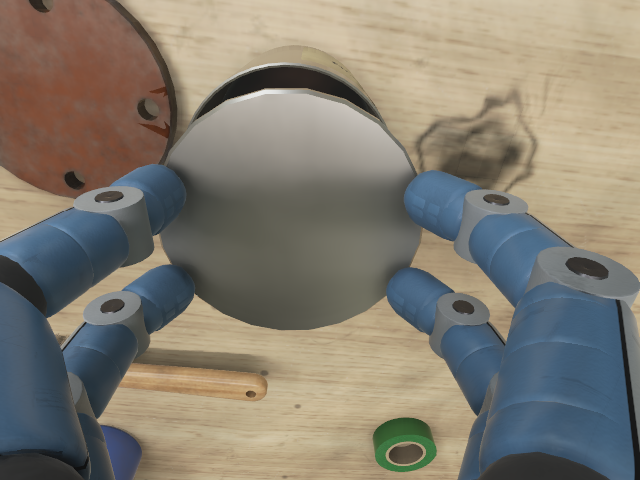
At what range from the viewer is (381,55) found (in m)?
0.24

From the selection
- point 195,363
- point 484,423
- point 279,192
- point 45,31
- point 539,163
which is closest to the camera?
point 484,423

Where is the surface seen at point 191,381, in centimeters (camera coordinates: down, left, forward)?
(11.3, 10.2, 31.5)

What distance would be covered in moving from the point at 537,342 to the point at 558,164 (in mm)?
257

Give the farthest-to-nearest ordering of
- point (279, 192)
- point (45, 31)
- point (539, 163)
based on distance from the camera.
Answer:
point (539, 163) → point (45, 31) → point (279, 192)

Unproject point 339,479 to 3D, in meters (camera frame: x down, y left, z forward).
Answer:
(0.273, -0.022, 0.453)

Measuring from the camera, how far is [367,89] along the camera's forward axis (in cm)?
24.6

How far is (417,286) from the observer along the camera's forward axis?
134 millimetres

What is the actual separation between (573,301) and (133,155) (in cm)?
25.3

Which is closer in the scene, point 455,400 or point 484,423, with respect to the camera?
point 484,423

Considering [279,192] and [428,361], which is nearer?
[279,192]

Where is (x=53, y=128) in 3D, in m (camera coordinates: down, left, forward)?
(-0.068, 0.163, 0.242)

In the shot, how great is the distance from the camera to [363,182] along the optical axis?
13.1 cm

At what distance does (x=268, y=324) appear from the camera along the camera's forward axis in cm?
15.9

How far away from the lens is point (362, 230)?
0.458 ft

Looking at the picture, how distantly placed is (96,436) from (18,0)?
0.24 metres

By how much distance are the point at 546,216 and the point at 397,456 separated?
286mm

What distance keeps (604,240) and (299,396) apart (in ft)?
0.96

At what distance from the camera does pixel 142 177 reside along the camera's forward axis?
11.0cm

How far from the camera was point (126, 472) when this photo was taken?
1.252ft

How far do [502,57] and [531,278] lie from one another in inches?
8.19

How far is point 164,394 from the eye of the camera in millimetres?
377
